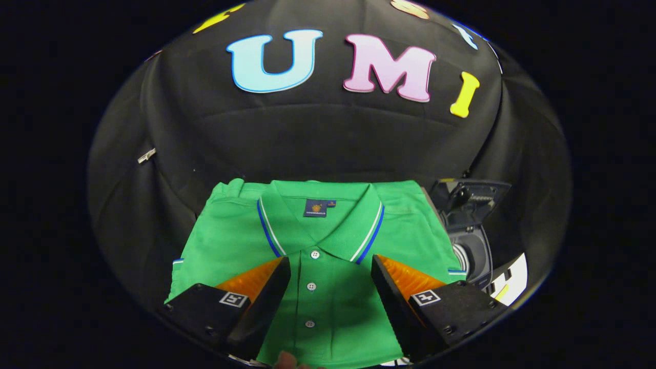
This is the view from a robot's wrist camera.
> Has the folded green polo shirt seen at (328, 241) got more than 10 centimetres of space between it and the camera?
Yes.
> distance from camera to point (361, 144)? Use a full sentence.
By my estimate, point (361, 144) is 69 centimetres from the camera.
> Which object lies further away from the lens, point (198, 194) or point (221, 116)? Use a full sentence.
Looking at point (198, 194) and point (221, 116), the one further back is point (198, 194).
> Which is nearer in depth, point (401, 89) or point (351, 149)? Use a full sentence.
Of point (401, 89) and point (351, 149), the one in front from the camera's view is point (401, 89).
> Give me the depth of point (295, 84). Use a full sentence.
Point (295, 84) sits 45 centimetres from the camera.
